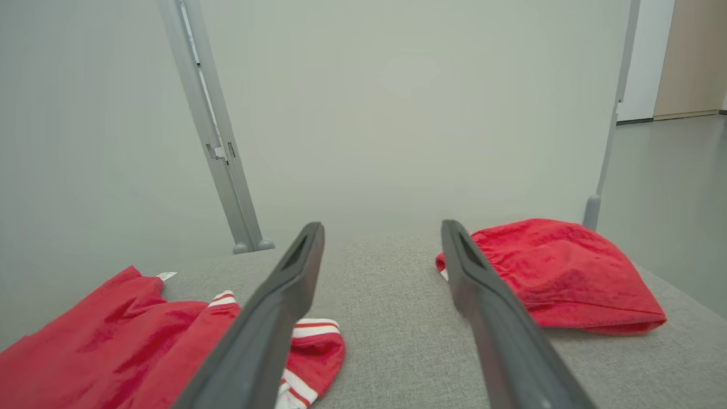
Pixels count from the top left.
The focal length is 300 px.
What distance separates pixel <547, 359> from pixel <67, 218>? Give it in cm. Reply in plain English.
Between pixel <547, 359> and pixel <67, 218>, the distance is 102.9 cm.

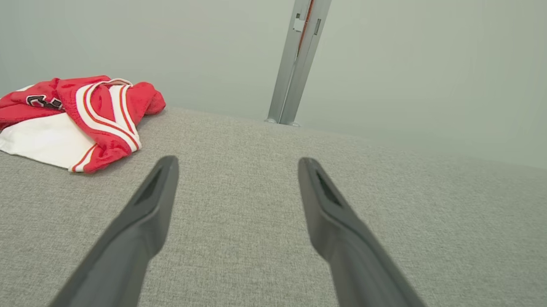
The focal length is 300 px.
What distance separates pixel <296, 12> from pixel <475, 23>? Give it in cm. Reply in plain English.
Between pixel <296, 12> and pixel <475, 23>, the distance is 39.9 cm.

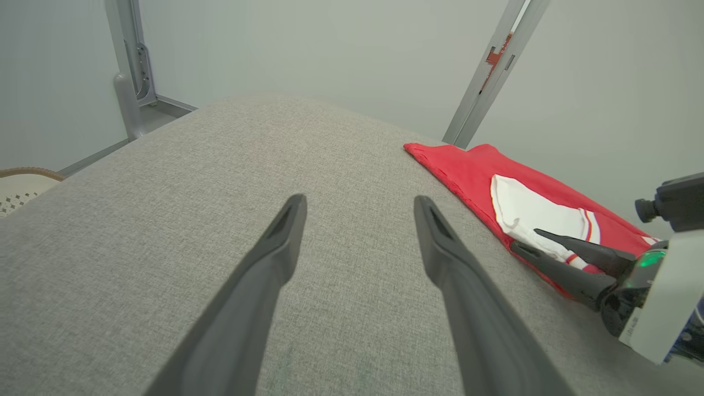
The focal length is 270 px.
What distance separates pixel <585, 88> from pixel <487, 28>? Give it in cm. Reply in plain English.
Between pixel <585, 88> and pixel <487, 28>, the distance is 26.7 cm.

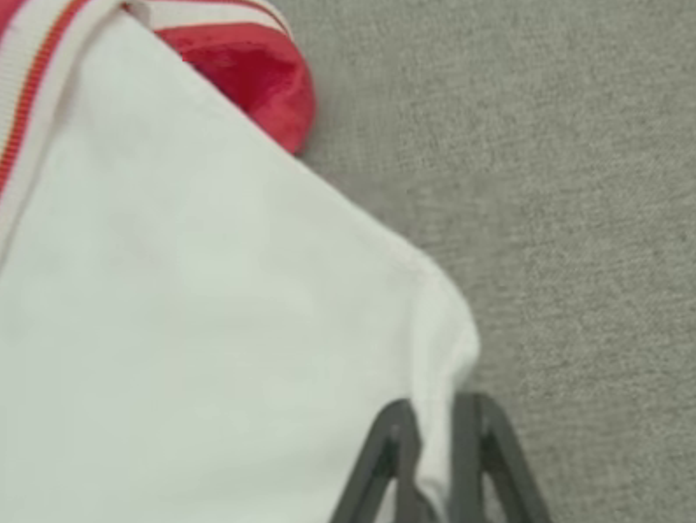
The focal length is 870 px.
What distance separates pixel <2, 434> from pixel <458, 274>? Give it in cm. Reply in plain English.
Between pixel <2, 434> and pixel <458, 274>, the distance is 8.6 cm.

